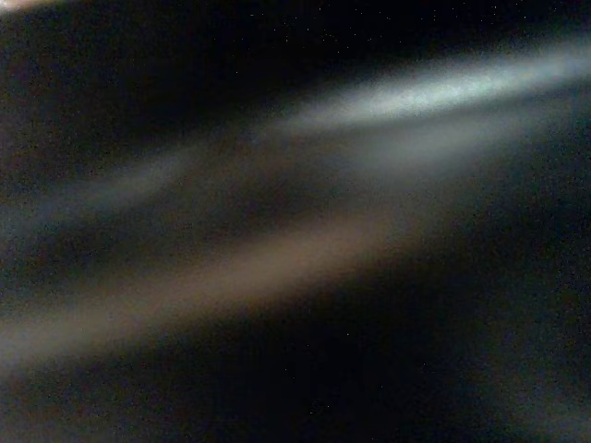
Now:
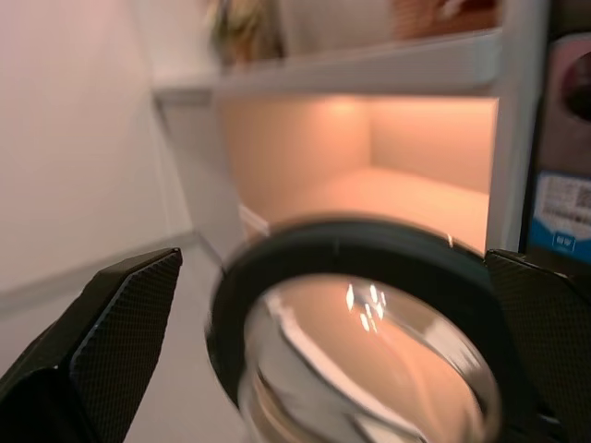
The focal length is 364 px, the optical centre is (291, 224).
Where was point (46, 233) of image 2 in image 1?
out of view
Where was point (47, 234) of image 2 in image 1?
out of view
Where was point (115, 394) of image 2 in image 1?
on the gripper
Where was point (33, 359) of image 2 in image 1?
on the gripper
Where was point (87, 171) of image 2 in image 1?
out of view
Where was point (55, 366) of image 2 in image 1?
on the gripper
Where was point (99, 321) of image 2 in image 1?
on the gripper
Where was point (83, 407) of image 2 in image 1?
on the gripper
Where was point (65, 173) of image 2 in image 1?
out of view
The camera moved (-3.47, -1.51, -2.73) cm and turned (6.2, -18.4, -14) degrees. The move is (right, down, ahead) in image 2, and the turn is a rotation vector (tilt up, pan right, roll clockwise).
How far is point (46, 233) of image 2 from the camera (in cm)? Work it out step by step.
In image 1: out of view, so can't triangulate
Estimated depth ≈ 138.8 cm
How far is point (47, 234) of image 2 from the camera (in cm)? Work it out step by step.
In image 1: out of view, so can't triangulate
Estimated depth ≈ 139.2 cm
